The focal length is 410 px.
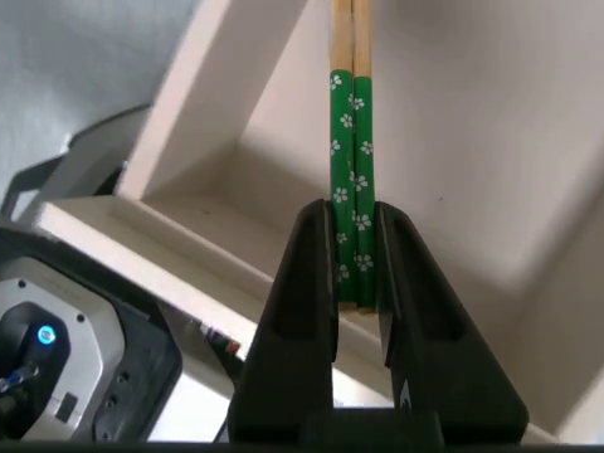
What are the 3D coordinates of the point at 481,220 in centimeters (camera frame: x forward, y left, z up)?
(38.7, -17.3, 0.6)

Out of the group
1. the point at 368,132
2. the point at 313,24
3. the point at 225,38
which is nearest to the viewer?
the point at 368,132

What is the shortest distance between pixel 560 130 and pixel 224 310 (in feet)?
1.13

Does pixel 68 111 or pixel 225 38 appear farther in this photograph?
pixel 68 111

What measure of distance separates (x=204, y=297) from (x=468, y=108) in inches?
11.72

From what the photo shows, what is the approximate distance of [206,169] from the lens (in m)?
0.37

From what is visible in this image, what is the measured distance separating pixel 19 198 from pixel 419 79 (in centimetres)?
63.1

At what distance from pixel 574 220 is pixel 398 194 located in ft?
0.53

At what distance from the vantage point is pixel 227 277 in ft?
0.94

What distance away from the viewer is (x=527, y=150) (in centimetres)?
37.9

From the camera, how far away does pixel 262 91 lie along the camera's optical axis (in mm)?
402

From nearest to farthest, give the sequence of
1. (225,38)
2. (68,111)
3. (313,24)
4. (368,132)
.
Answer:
(368,132)
(225,38)
(313,24)
(68,111)

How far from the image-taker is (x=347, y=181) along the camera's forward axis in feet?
0.46

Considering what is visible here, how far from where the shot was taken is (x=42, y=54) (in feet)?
2.76

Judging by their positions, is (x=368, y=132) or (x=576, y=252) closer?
(x=368, y=132)

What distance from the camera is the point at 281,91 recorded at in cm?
40.1

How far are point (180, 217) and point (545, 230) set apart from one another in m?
0.33

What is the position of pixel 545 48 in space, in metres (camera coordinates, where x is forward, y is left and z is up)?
(0.369, -0.227, 0.166)

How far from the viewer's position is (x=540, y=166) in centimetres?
37.7

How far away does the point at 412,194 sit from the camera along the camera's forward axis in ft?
1.29

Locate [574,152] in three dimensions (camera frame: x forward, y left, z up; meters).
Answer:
(0.368, -0.254, 0.069)

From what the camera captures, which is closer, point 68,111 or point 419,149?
point 419,149

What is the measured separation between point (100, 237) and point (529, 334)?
0.34 meters
